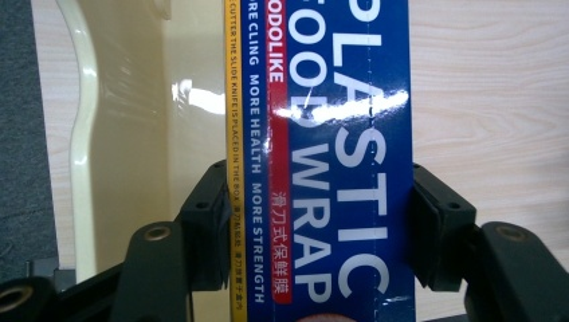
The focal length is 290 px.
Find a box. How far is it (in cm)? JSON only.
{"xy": [318, 87], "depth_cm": 8.4}
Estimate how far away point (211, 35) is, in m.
0.307
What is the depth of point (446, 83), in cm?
35.6
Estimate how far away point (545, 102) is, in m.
0.386
